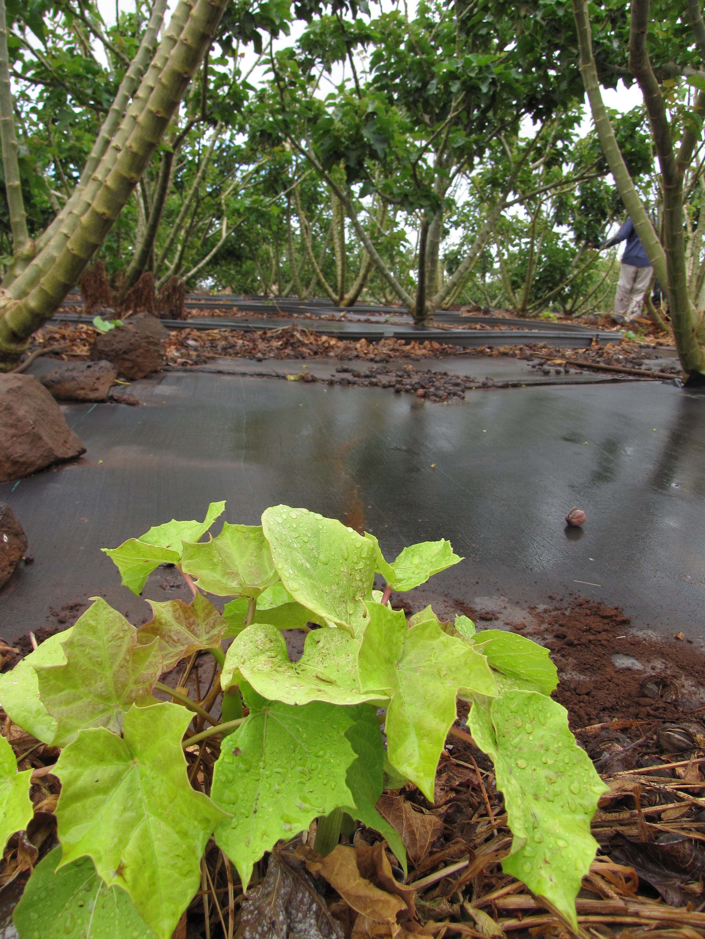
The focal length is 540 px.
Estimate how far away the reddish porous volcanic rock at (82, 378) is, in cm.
263.5
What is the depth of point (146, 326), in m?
3.869
